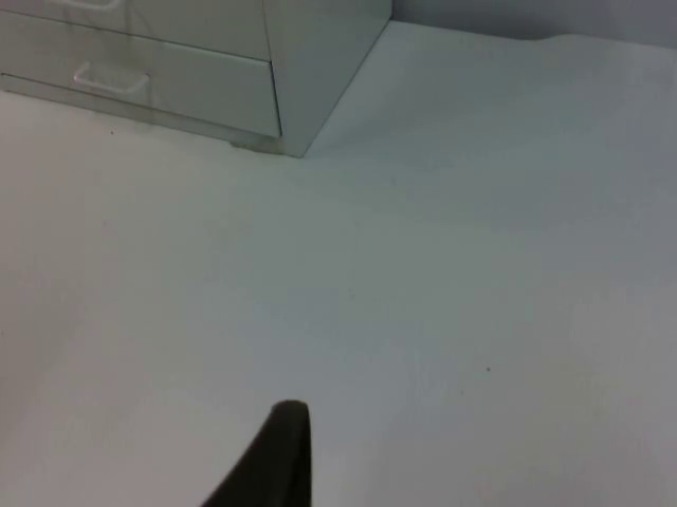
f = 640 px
range to the spot at 668,287: 49 cm.
nearer to lens (the spot at 355,382 / the bottom handle at pixel 109,76): The spot at 355,382.
the spot at 71,448 z-depth: 42 cm.
the spot at 407,485 camera range: 39 cm.
the spot at 534,295 depth value: 49 cm.
greater camera distance (the spot at 244,123, the spot at 260,22): The spot at 244,123.
